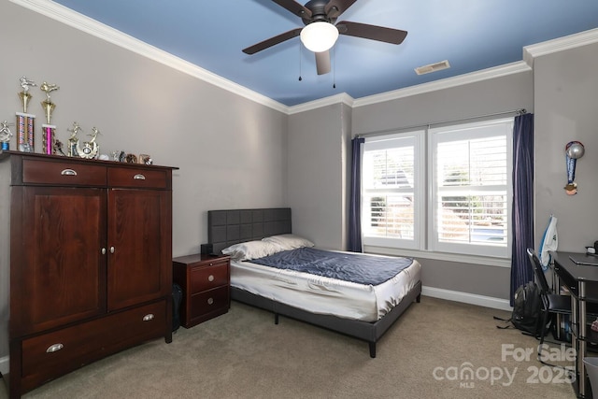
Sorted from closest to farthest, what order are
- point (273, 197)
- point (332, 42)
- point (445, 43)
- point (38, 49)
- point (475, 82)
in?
1. point (332, 42)
2. point (38, 49)
3. point (445, 43)
4. point (475, 82)
5. point (273, 197)

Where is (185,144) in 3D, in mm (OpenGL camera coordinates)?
(-1404, 682, -3508)

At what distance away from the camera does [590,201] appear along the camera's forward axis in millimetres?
2799

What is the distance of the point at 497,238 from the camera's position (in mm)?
3512

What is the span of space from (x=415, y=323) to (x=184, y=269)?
2557mm

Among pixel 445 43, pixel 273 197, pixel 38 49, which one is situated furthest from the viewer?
pixel 273 197

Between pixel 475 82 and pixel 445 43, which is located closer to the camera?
pixel 445 43

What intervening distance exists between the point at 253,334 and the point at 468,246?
2896mm

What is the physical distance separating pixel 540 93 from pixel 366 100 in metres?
2.18

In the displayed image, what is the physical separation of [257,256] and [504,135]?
3421 millimetres

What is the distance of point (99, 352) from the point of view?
2.23 meters

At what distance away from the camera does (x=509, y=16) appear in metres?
2.54

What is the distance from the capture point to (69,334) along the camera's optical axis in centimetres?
209

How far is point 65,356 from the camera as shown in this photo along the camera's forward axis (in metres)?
2.07

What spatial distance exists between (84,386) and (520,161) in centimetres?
468

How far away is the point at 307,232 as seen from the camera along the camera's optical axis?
15.9ft

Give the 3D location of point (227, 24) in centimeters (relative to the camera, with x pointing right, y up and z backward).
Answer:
(-67, 164, -266)

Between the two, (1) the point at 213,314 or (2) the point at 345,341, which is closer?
(2) the point at 345,341

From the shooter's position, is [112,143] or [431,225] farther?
[431,225]

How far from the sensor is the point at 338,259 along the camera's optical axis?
12.0ft

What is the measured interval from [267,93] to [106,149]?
2450 millimetres

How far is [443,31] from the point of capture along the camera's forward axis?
2760 mm

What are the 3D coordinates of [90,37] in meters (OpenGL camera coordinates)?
(-1.98, 1.53, -2.68)
